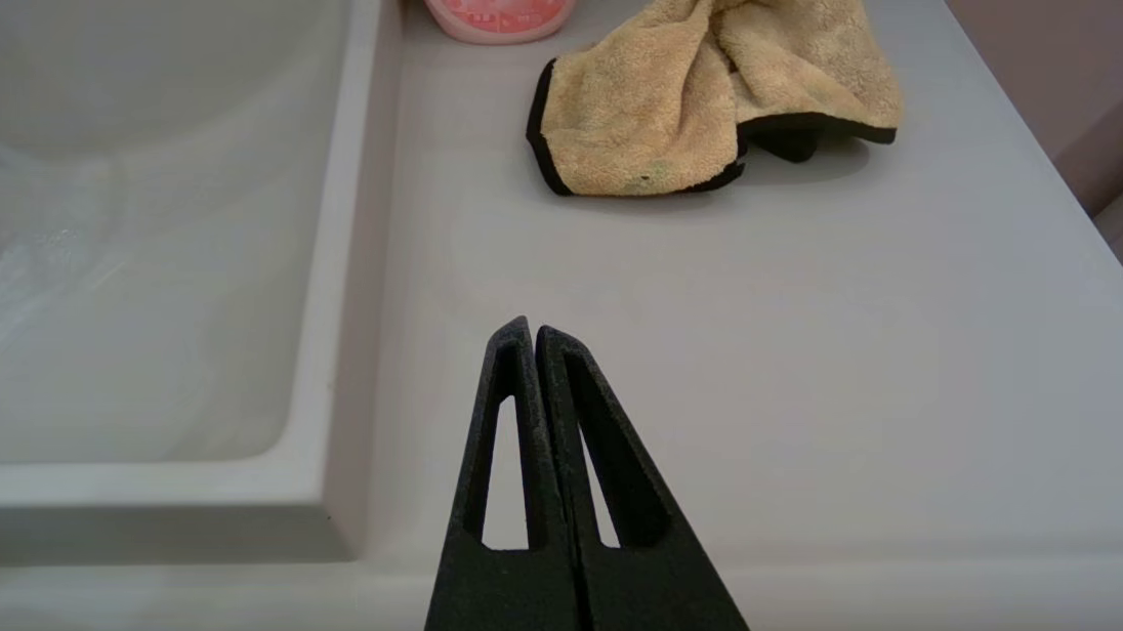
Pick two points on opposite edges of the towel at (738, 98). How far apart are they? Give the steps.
Actual span: about 18.4 cm
Opposite edges: (534, 98), (902, 98)
Apparent span = 902 - 534 = 368 px
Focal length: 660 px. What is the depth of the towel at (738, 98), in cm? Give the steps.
Depth = focal length * actual span / apparent span = 660 * 18.4 / 368 = 33.0 cm
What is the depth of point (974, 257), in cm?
30.5
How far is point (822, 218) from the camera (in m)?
0.321
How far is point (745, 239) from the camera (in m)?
0.315
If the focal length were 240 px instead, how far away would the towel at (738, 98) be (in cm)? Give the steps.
Depth = focal length * actual span / apparent span = 240 * 18.4 / 368 = 12.0 cm
